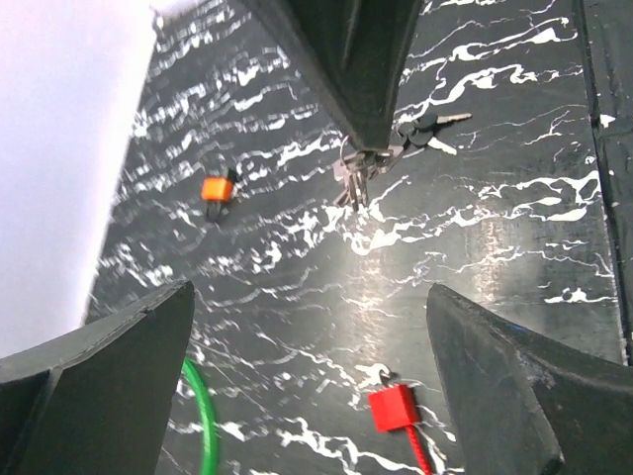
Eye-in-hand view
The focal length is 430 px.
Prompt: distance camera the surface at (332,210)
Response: 0.463 m

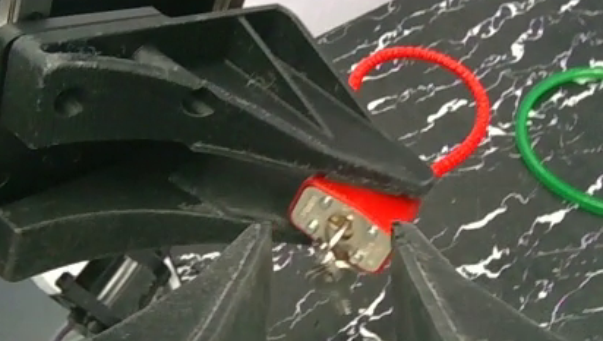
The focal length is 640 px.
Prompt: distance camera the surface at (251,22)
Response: 0.202 m

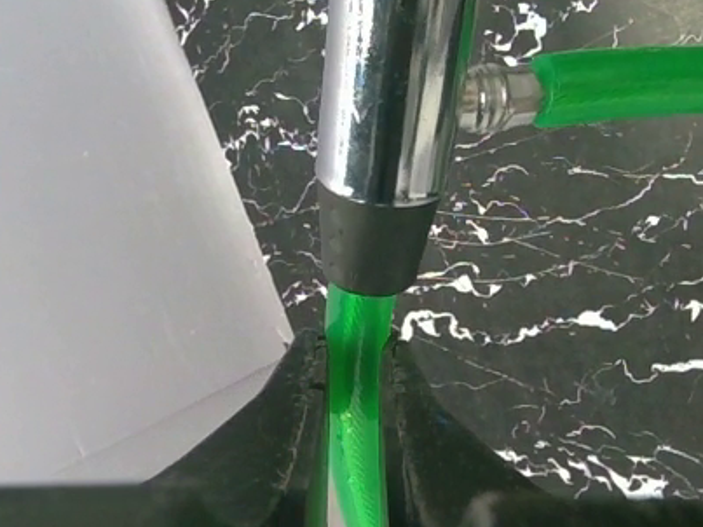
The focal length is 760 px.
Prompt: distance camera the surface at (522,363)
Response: 0.552 m

